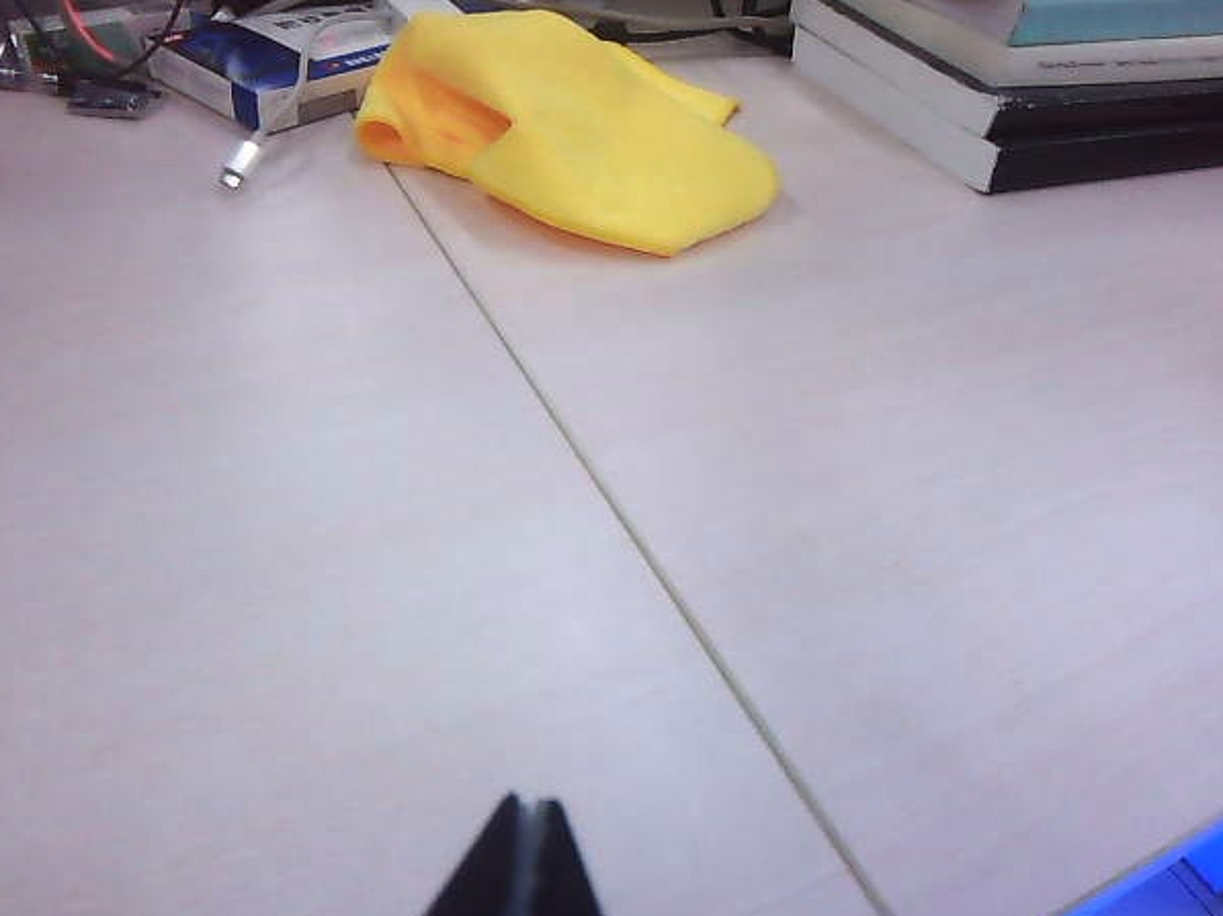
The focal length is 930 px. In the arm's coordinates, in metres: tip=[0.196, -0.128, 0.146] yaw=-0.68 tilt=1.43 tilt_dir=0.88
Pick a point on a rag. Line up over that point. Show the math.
Rag: pixel (572, 130)
Going straight down, the gripper lands: below the image
Gap right in the image ≈ -0.014 m
Gap up in the image ≈ 0.391 m
Image right, in the arm's axes = (cos(yaw), sin(yaw)) = (cos(-0.68), sin(-0.68)) = (0.778, -0.629)
Image up, in the arm's axes = (-sin(yaw), cos(yaw)) = (0.629, 0.778)
Move = gap right · image right + gap up · image up = -0.014 · (0.778, -0.629) + 0.391 · (0.629, 0.778) = (0.235, 0.313) m
Target = tip + move = (0.196, -0.128) + (0.235, 0.313) = (0.431, 0.185) m
Length of the move = √(0.235² + 0.313²) = 0.391 m
Lined up to begin with (within 0.02 m)? 0.391 ≥ 0.02, so no
